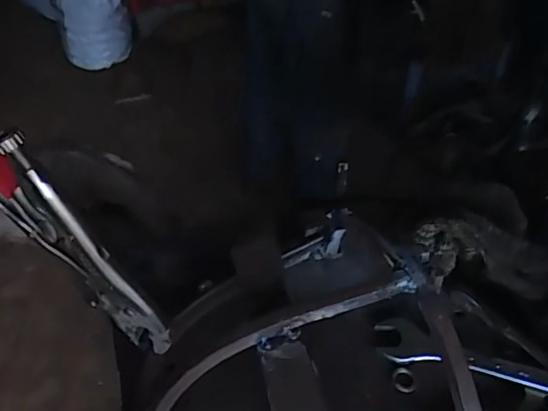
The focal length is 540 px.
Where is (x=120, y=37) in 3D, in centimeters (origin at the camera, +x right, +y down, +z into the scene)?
(-63.9, -70.2, 230.9)

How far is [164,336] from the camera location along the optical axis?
37.4 centimetres

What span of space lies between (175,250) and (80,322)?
3.613ft

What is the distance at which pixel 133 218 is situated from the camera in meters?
0.449

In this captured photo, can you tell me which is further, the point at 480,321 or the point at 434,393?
the point at 480,321

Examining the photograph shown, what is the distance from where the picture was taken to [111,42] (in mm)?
2308

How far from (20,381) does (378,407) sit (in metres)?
1.225

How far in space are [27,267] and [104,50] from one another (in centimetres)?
114.5

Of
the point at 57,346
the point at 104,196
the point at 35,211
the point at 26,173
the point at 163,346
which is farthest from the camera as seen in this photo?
the point at 57,346

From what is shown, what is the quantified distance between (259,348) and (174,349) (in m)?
0.113

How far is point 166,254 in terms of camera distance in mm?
474

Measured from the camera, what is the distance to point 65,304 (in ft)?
4.892

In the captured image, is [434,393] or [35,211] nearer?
[35,211]

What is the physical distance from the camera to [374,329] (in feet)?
1.386

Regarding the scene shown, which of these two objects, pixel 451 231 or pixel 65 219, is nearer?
pixel 65 219

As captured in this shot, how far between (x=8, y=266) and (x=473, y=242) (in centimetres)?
144.3

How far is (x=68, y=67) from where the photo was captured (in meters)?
2.551

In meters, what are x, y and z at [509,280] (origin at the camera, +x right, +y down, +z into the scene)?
(0.183, 0.058, 0.413)

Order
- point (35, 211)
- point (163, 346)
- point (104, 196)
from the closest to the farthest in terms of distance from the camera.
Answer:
1. point (35, 211)
2. point (163, 346)
3. point (104, 196)

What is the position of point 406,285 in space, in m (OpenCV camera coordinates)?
(0.076, 0.046, 0.307)

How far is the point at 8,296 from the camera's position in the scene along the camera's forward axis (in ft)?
4.927

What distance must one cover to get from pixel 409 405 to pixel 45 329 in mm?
1283

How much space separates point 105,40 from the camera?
2.293 m
